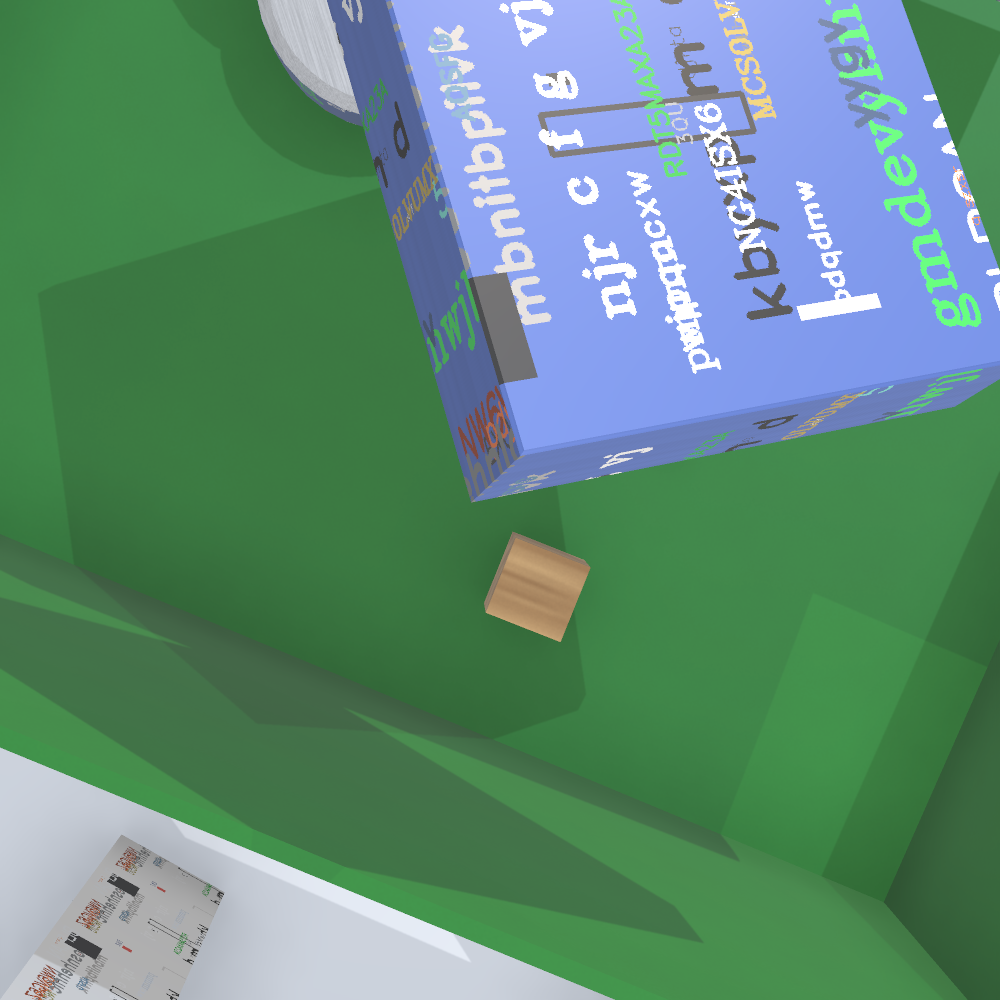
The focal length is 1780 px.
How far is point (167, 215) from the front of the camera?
57.9cm

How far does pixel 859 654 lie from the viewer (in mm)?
594

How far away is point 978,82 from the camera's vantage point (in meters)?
0.584

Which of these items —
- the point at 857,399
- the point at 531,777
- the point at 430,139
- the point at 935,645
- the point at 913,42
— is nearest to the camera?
the point at 430,139

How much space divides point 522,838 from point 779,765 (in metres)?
0.155

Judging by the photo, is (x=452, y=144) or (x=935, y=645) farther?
(x=935, y=645)

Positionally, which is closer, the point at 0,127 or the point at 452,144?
the point at 452,144

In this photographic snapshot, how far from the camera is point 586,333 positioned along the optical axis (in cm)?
35.2

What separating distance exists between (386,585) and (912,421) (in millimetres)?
183

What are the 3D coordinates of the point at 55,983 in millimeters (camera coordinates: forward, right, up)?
(457, -114, -124)

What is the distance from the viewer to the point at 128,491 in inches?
22.99

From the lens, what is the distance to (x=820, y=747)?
596 millimetres

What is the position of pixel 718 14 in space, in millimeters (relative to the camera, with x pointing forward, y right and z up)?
(387, 48, 106)

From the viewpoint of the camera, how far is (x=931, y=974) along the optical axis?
517 millimetres

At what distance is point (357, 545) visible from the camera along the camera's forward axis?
58.7 centimetres

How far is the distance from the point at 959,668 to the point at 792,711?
5.8 centimetres

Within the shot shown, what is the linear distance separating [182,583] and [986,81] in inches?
12.30

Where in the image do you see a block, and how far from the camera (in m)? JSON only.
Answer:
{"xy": [536, 586], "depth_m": 0.564}
